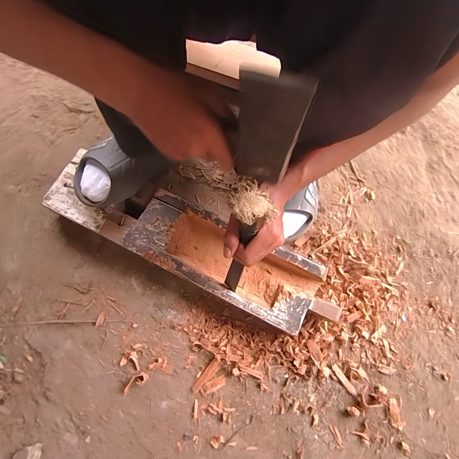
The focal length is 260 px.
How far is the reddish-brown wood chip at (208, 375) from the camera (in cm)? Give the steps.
Edge pixels: (219, 359), (193, 392)
Physical size ≈ 7.6 cm
Size in pixels = √((219 − 193)² + (392 − 359)²) = 42 px
Distance from the camera = focal length × physical size ÷ size in pixels = 260 × 7.6 ÷ 42 = 47.0 cm
